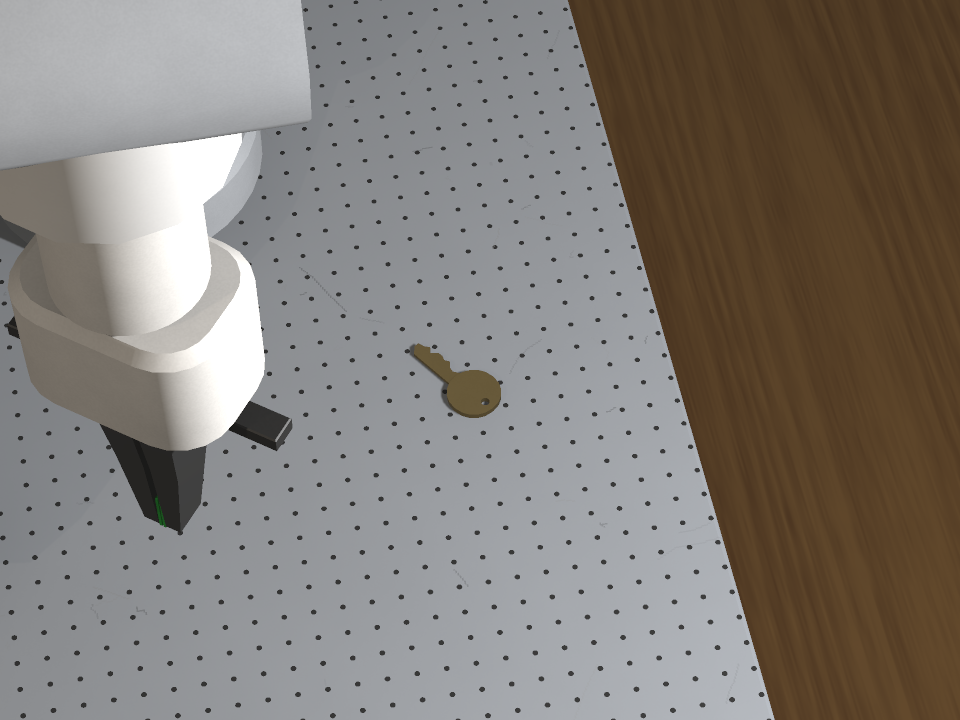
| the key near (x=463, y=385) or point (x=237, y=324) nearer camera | point (x=237, y=324) |
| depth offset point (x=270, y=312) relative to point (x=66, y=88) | 60 cm |
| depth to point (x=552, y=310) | 131 cm |
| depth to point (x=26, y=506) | 125 cm |
